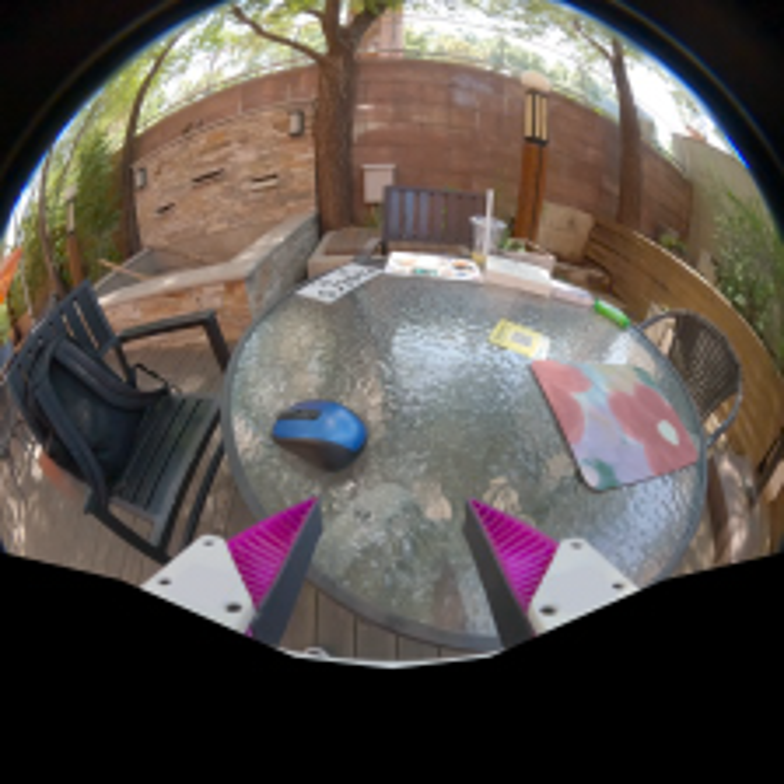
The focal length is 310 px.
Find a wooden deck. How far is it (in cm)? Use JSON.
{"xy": [313, 624], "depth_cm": 72.1}
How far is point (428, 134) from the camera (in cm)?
237.3
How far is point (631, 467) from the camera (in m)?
0.26
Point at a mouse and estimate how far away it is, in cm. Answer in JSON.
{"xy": [323, 435], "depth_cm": 25.5}
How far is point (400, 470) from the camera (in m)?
0.27
